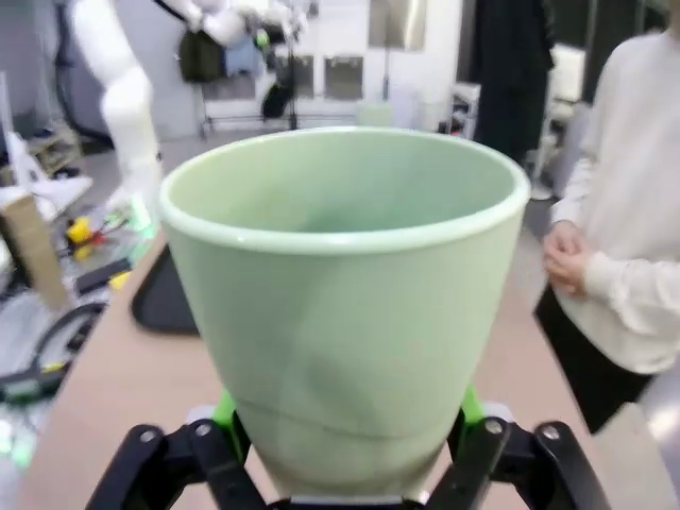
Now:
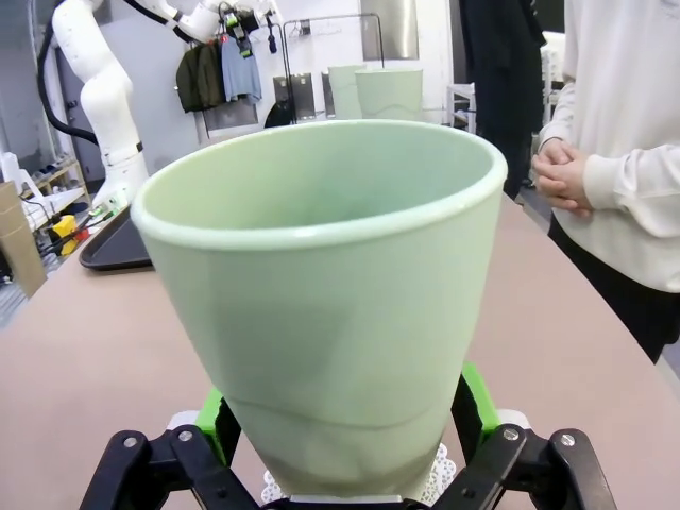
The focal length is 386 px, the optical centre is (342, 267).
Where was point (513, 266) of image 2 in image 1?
[520, 369]
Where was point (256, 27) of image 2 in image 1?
[282, 40]
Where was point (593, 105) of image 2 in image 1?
[606, 203]
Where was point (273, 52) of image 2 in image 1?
hidden
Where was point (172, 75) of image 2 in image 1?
[174, 44]
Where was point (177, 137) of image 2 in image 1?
[173, 107]
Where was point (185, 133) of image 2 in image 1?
[182, 100]
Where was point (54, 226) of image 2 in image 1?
[69, 231]
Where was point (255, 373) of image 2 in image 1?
on the gripper
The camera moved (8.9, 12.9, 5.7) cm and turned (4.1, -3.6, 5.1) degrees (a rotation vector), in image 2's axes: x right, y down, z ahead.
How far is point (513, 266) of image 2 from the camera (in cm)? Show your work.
Match in image 1: (520, 369)
Lens distortion: too large to triangulate
Depth by eye ~ 32.6 cm
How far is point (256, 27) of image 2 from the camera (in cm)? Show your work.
Match in image 1: (282, 40)
Lens distortion: too large to triangulate
Depth by eye ~ 85.6 cm
